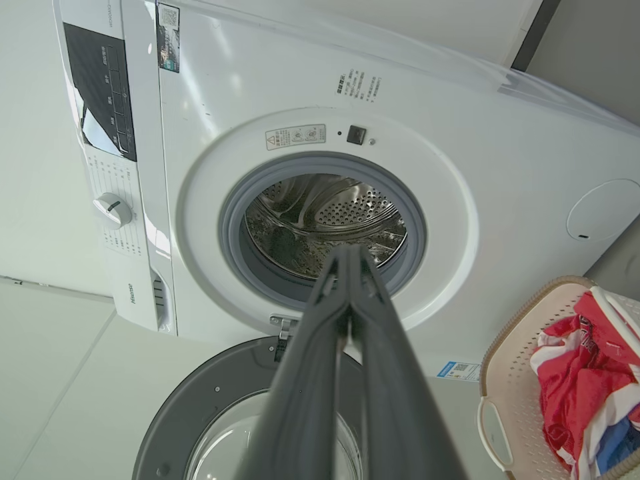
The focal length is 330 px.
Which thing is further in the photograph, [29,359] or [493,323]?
[29,359]

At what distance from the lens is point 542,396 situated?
0.558m

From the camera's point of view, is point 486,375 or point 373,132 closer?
point 373,132

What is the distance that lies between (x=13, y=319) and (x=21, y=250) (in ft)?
0.913

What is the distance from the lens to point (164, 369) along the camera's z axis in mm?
1321

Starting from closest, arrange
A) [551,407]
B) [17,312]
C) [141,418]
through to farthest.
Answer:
[551,407] → [141,418] → [17,312]

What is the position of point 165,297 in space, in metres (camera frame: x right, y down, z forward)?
(-0.284, 0.106, 0.627)

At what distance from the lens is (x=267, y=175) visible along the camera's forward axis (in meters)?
0.471

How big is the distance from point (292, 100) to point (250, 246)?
0.915 feet

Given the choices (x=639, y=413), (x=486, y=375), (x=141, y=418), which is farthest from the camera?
(x=141, y=418)

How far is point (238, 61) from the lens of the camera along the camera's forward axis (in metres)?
0.365

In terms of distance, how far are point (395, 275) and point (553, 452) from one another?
0.380 metres

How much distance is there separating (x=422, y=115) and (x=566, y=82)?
57.1cm

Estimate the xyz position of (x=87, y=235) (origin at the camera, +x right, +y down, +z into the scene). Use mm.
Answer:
(-887, -18, 1305)

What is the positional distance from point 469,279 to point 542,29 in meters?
0.738

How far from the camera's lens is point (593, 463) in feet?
1.336

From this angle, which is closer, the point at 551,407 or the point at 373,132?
the point at 373,132

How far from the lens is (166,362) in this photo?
4.428ft

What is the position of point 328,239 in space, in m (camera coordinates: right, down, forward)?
(0.024, -0.005, 0.981)

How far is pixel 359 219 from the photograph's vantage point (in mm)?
938

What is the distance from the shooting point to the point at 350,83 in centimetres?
36.8

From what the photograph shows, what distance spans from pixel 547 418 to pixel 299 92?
1.978 ft

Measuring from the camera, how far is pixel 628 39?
21.24 inches
